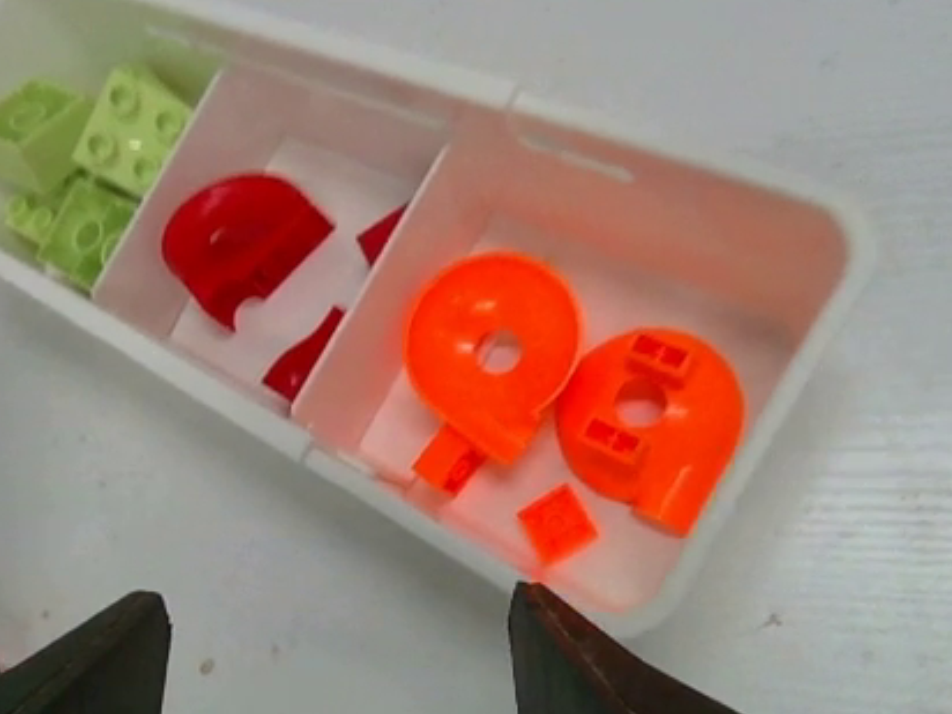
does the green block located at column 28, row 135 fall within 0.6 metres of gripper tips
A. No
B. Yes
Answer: B.
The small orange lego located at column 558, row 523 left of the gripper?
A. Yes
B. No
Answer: B.
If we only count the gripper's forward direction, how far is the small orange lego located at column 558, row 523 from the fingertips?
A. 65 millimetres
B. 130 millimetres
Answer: A.
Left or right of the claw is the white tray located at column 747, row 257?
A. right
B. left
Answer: A.
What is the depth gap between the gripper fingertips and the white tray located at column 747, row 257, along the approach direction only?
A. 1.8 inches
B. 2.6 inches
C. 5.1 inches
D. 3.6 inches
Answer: D.
